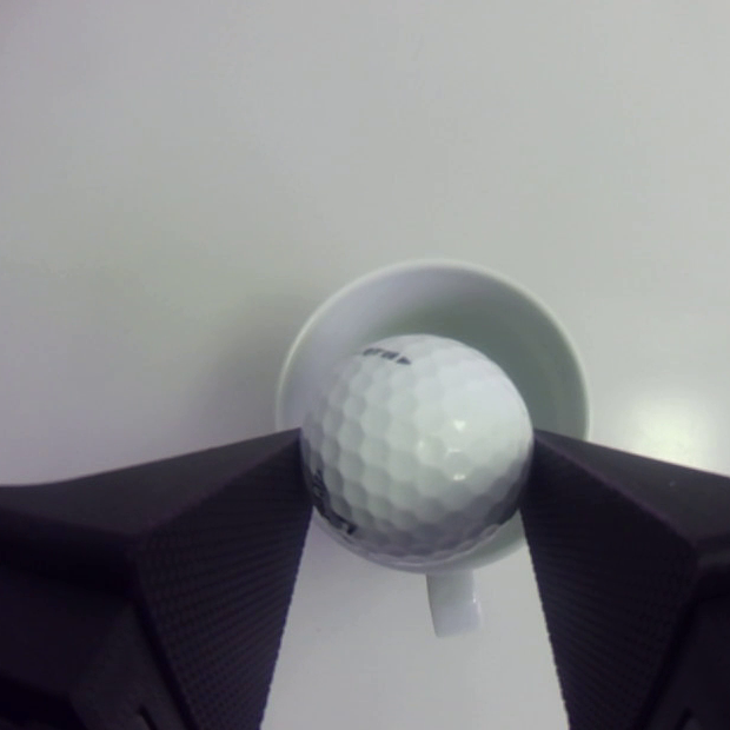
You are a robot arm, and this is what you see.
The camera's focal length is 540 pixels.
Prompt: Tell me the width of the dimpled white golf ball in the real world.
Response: Roughly 5.2 centimetres.

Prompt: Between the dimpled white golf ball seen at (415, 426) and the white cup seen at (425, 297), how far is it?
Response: Roughly 4.8 centimetres.

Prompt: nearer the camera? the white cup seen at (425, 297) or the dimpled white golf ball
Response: The dimpled white golf ball.

